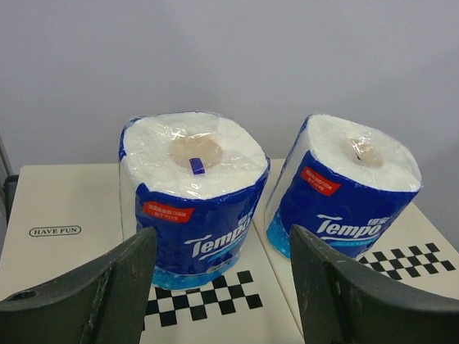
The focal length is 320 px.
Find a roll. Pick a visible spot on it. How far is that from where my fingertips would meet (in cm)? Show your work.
Where the fingertips would meet: pixel (222, 233), depth: about 14.9 cm
Roll: pixel (349, 178), depth: about 24.0 cm
Ahead = object depth - fingertip depth = 24.0 - 14.9 = 9.1 cm
Right of the fingertips: about 9.4 cm
Down from the fingertips: about -3.0 cm
Total distance = sqrt(ahead^2 + right^2 + down^2) = sqrt(9.1^2 + 9.4^2 + (-3.0)^2) = 13.4 cm
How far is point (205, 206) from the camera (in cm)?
20.1
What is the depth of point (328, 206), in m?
0.257
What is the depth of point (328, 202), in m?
0.255
